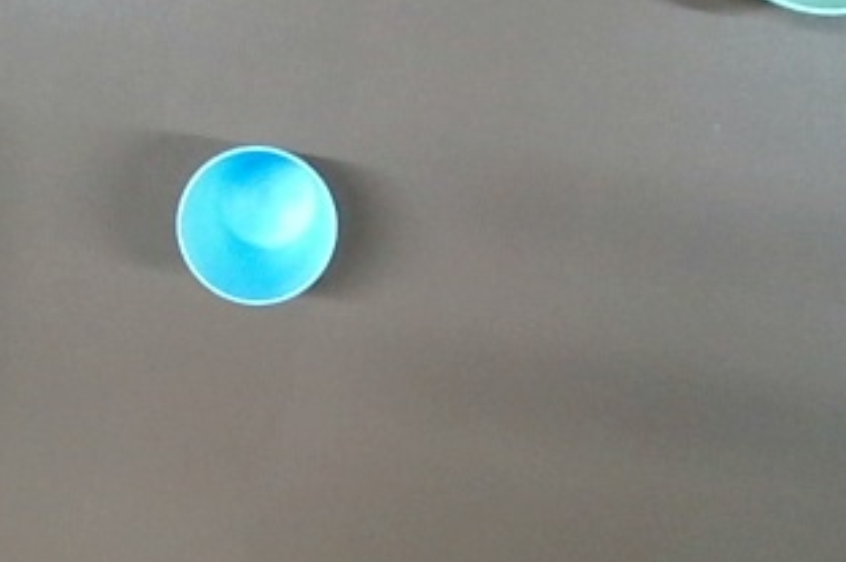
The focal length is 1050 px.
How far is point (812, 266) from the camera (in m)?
0.575
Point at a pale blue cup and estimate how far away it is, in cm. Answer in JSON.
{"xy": [255, 225], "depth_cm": 58.0}
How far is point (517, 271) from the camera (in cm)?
58.4
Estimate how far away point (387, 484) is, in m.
0.614
